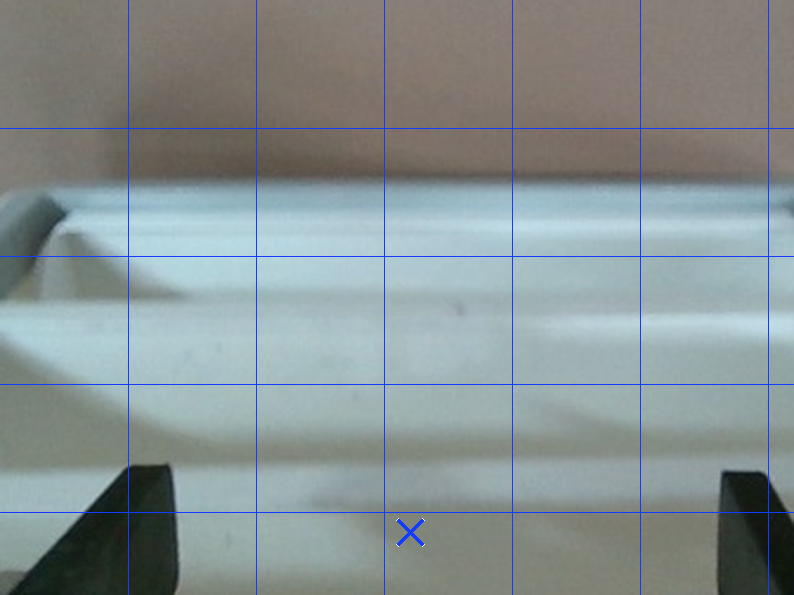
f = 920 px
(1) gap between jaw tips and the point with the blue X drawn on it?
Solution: 0.7 inches
